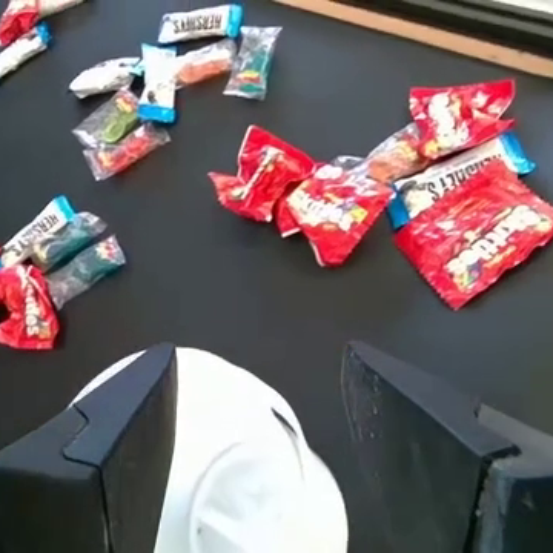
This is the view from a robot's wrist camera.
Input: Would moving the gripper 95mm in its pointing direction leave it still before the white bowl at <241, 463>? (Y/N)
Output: Y
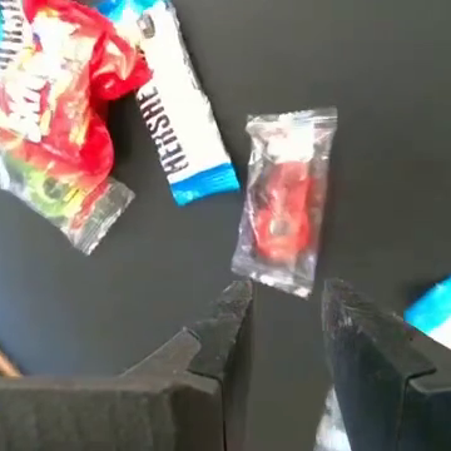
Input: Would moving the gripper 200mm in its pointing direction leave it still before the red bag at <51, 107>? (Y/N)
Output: N
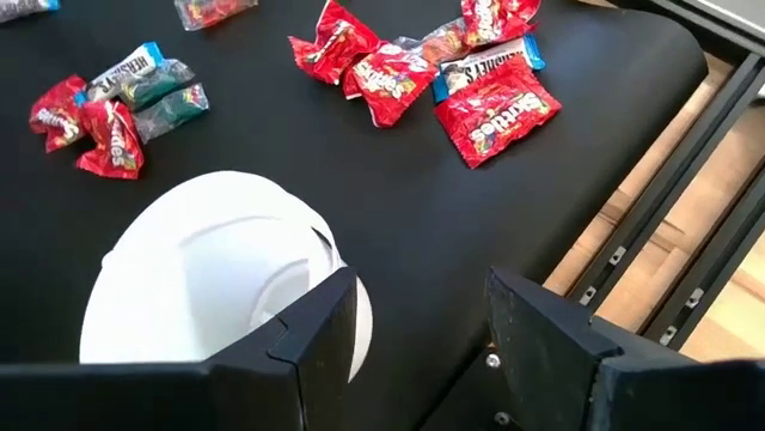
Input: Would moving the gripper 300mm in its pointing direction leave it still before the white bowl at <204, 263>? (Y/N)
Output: N
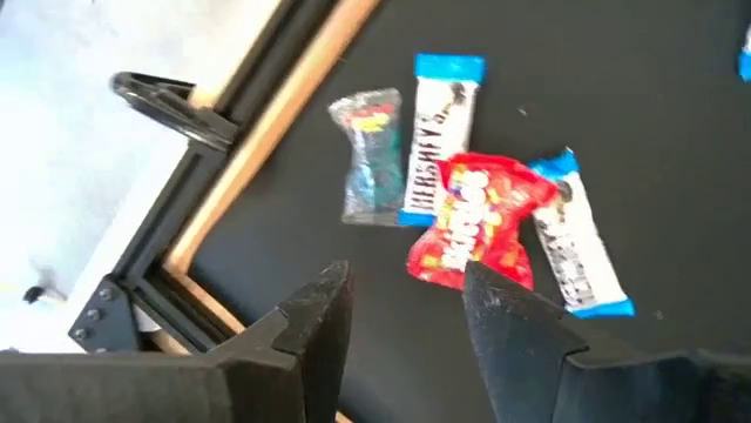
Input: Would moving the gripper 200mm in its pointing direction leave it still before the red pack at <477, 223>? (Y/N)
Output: N
